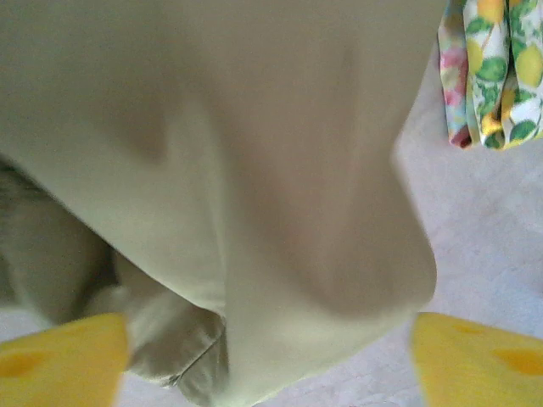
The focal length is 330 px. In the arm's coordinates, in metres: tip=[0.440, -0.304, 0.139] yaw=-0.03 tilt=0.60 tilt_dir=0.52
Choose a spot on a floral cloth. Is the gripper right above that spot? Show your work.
Floral cloth: pixel (489, 38)
Where the gripper would land: (168, 242)
Error right in the image ≈ 0.205 m
Error up in the image ≈ 0.124 m
Image right, in the arm's axes = (cos(yaw), sin(yaw)) = (cos(-0.03), sin(-0.03)) = (1.000, -0.030)
Image up, in the arm's axes = (-sin(yaw), cos(yaw)) = (0.030, 1.000)
Move = error right * image right + error up * image up = 0.205 * (1.000, -0.030) + 0.124 * (0.030, 1.000) = (0.209, 0.118) m
Goal = tip + move = (0.440, -0.304) + (0.209, 0.118) = (0.649, -0.186) m
Length of the move = sqrt(0.209^2 + 0.118^2) = 0.240 m
Lined up (within 0.02 m)? 0.240 >= 0.02, so no
